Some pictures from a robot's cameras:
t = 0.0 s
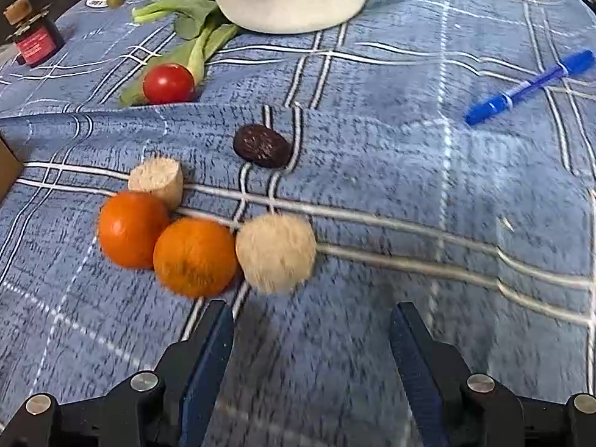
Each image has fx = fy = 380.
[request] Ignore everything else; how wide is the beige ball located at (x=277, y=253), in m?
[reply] 0.029
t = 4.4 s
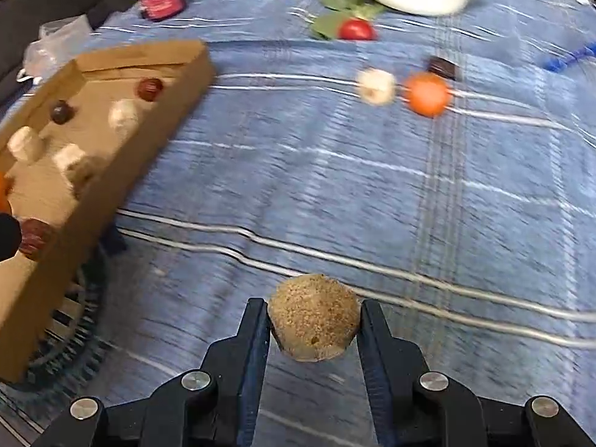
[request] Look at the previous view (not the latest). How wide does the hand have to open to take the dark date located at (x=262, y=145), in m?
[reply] 0.019
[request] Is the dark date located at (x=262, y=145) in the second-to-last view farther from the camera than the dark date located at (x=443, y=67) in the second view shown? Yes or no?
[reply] no
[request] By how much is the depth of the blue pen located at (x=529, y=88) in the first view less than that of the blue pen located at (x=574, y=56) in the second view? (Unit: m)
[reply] 0.102
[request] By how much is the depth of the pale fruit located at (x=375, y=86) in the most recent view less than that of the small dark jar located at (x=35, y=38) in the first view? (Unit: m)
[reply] 0.067
